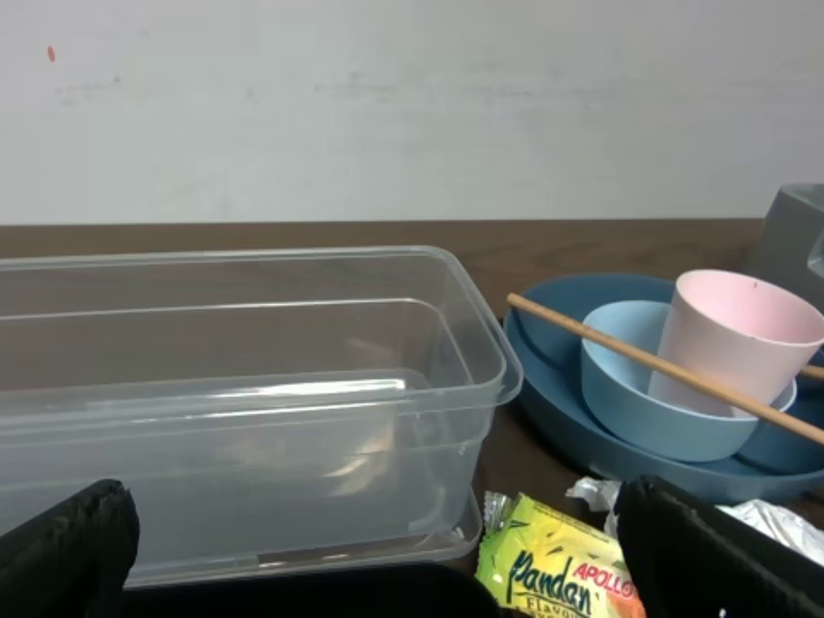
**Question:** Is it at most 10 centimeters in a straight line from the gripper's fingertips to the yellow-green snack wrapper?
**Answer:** No

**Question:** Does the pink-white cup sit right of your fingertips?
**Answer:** Yes

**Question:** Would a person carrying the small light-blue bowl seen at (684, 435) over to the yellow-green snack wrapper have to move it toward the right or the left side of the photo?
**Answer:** Left

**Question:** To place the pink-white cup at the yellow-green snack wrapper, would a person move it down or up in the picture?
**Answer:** Down

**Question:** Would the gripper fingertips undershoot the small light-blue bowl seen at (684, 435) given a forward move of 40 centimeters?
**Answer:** No

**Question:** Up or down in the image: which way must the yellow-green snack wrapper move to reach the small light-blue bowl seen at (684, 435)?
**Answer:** Up

